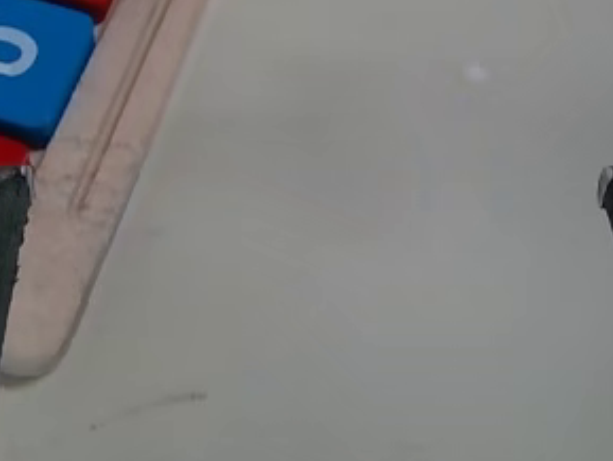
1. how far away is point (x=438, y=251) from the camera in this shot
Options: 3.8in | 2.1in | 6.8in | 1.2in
6.8in
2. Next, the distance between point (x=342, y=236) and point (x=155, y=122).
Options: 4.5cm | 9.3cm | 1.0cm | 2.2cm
4.5cm
